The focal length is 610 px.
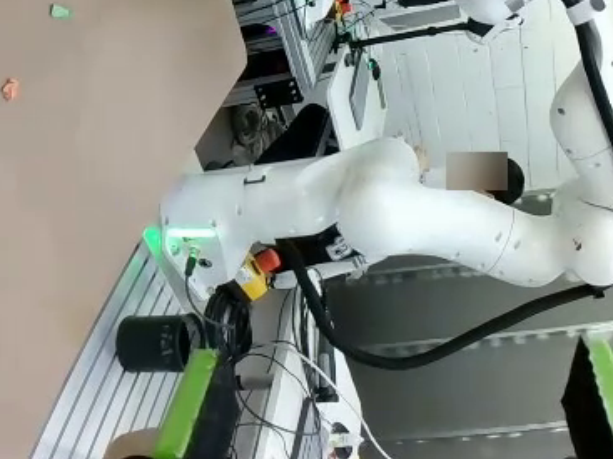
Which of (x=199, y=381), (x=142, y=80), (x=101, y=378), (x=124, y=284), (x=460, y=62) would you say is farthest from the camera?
(x=460, y=62)

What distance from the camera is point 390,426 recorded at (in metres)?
2.96

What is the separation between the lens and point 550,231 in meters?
0.83

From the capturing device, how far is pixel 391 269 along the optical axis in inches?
150.12

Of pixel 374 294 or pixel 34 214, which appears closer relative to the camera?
pixel 34 214

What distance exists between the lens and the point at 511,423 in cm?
279.7

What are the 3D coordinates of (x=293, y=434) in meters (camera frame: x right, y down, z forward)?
(-0.028, 0.388, 1.104)

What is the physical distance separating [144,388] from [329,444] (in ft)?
2.00

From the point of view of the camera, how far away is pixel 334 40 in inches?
90.89

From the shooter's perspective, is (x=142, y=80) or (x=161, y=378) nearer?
(x=142, y=80)

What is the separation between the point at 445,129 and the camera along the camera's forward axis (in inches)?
151.83

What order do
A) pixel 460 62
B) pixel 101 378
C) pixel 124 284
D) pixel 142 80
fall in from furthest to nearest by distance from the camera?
1. pixel 460 62
2. pixel 124 284
3. pixel 101 378
4. pixel 142 80

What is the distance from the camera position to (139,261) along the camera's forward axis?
0.87 metres

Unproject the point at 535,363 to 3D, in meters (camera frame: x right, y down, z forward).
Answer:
(1.205, 0.724, 3.019)

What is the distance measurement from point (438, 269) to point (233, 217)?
3.02m

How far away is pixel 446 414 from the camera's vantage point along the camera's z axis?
115.19 inches

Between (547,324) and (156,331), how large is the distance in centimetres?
287.9

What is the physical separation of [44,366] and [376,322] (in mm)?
3180

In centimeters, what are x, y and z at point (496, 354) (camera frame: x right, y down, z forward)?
(102.2, 68.9, 313.2)

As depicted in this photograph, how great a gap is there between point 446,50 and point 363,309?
1653 millimetres

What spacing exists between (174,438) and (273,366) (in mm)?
1041

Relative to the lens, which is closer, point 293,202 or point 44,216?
point 44,216

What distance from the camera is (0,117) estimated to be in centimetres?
43.2
